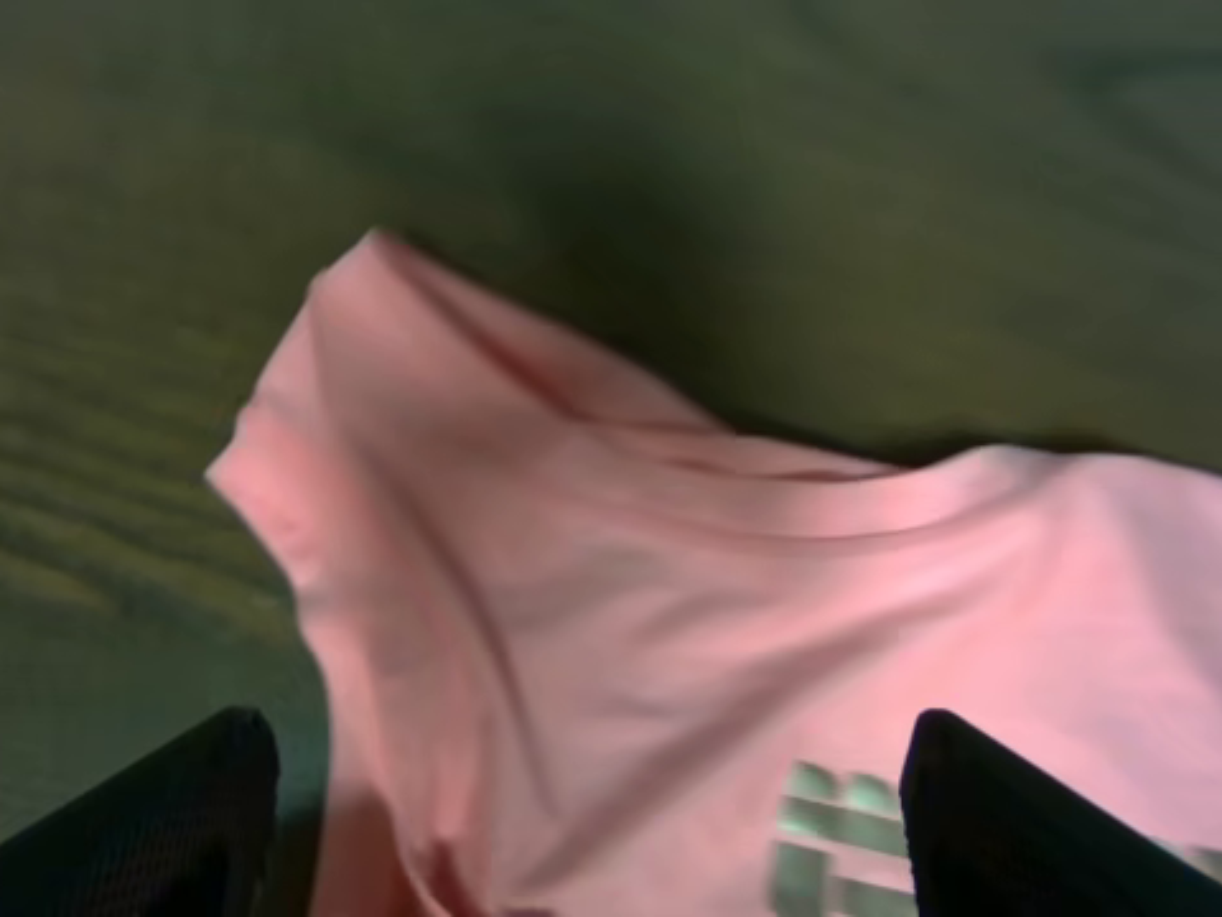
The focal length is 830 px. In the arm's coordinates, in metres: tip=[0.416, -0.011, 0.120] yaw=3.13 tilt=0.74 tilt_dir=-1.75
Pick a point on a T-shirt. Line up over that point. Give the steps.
T-shirt: pixel (642, 610)
Going straight down, the gripper lands at: (501, 718)
Offset right in the image ≈ 0.039 m
Offset up in the image ≈ 0.028 m
Image right, in the arm's axes = (cos(yaw), sin(yaw)) = (cos(3.13), sin(3.13)) = (-1.000, 0.012)
Image up, in the arm's axes = (-sin(yaw), cos(yaw)) = (-0.012, -1.000)
Move = offset right × image right + offset up × image up = 0.039 × (-1.000, 0.012) + 0.028 × (-0.012, -1.000) = (-0.039, -0.028) m
Target = tip + move = (0.416, -0.011) + (-0.039, -0.028) = (0.377, -0.039) m
Length of the move = √((-0.039)² + (-0.028)²) = 0.048 m
Already lined up (within 0.02 m)? 0.048 ≥ 0.02, so no
